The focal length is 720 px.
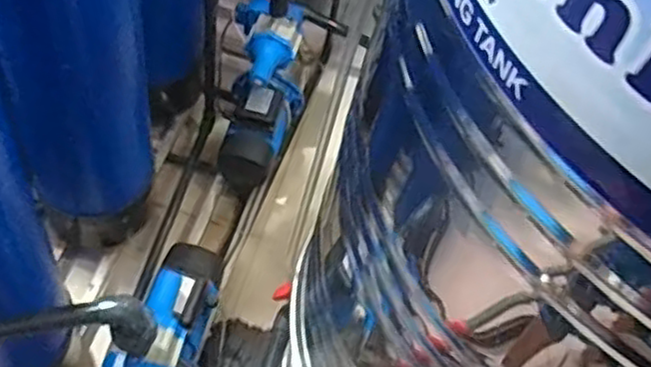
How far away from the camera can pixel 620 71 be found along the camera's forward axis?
386mm

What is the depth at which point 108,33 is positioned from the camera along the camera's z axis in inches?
45.72

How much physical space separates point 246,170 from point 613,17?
1380 mm

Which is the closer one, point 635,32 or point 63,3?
point 635,32

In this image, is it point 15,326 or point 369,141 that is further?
point 15,326

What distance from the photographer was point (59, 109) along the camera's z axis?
126.5 centimetres

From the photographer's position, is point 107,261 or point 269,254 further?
point 269,254

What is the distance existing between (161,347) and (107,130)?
16.84 inches

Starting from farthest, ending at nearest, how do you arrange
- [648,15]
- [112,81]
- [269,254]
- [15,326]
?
1. [269,254]
2. [112,81]
3. [15,326]
4. [648,15]

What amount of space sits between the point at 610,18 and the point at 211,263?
1211mm

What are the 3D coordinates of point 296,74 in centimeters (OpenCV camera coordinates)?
(-7.8, -28.4, 186.5)

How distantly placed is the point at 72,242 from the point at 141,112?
1.747ft

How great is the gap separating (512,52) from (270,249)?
1409mm

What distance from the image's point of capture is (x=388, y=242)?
0.86m

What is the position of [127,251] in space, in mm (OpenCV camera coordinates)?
(-462, 158, 1652)

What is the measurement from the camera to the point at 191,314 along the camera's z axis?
135.9 cm

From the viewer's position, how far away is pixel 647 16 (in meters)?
0.36

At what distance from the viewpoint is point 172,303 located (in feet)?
4.25

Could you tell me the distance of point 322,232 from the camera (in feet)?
3.53

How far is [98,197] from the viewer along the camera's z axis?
1.49 m

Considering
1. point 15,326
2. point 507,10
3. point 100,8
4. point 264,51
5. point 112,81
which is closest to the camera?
point 507,10

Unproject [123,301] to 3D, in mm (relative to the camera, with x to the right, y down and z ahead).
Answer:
(-299, 174, 1053)

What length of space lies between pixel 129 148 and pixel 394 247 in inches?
29.56
